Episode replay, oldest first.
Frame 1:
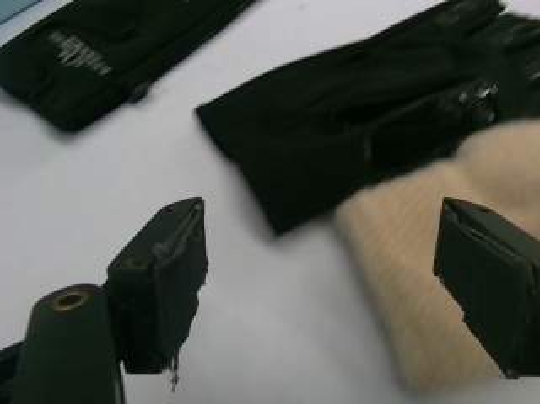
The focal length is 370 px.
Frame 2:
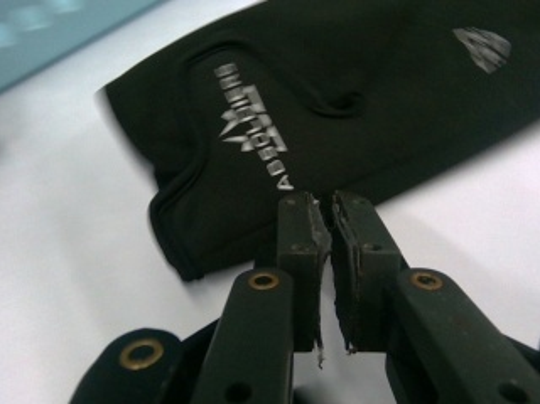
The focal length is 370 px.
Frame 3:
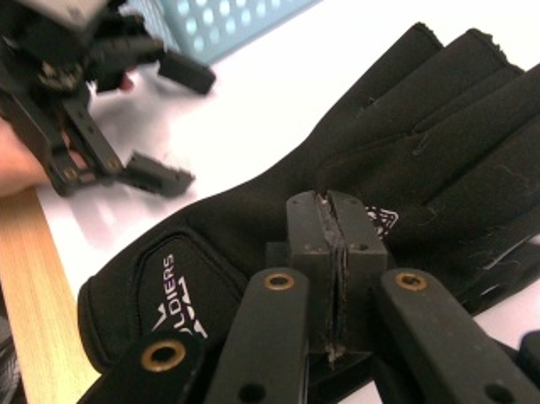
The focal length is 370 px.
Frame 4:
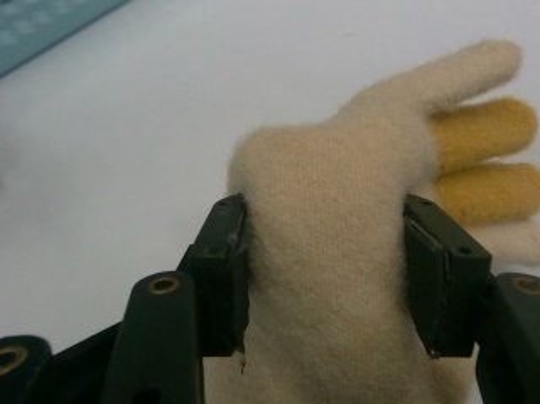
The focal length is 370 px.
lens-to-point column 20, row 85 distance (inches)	11
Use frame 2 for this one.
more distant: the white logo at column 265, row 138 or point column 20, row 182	point column 20, row 182
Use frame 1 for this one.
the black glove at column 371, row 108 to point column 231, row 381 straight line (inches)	5
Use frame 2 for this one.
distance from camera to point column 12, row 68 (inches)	6
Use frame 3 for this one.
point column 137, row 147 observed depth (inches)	11
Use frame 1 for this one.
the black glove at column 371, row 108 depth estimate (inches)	7
